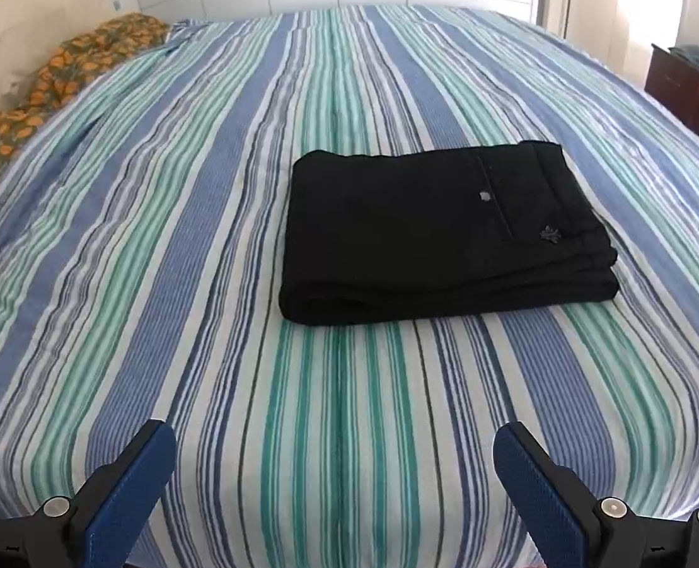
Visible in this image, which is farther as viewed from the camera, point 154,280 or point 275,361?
point 154,280

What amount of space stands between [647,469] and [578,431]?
7.5 cm

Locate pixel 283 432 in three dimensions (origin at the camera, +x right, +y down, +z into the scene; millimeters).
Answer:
(-44, 100, 248)

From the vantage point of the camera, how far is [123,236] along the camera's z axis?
42.0cm

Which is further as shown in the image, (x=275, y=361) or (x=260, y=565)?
(x=275, y=361)

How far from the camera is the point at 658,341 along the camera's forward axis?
27.1cm

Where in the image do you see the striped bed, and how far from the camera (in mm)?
(212, 275), 367 mm

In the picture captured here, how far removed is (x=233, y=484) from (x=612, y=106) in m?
0.927

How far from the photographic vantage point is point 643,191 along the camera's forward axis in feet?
1.446

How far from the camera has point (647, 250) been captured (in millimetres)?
354

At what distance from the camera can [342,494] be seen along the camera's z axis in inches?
8.65

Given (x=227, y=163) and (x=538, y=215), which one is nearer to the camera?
(x=538, y=215)

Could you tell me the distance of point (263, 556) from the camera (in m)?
0.209

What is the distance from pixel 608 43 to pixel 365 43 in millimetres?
2657

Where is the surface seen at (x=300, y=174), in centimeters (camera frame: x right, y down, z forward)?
(-5.6, -12.9, 44.0)

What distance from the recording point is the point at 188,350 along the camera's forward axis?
30.3 centimetres

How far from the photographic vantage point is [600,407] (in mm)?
240

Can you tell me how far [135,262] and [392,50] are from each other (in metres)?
0.794
